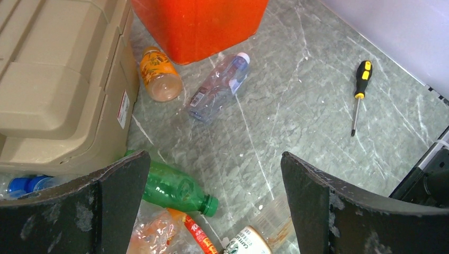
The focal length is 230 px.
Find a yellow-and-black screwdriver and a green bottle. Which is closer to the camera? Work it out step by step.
Yellow-and-black screwdriver: at (364, 72), depth ≈ 51.1 cm
Green bottle: at (173, 191), depth ≈ 32.4 cm
Depths: 32.4 < 51.1
Answer: green bottle
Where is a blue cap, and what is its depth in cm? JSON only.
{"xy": [33, 182], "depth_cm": 32.7}
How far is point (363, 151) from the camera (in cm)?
45.2
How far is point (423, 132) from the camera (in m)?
0.491
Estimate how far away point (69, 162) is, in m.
0.210
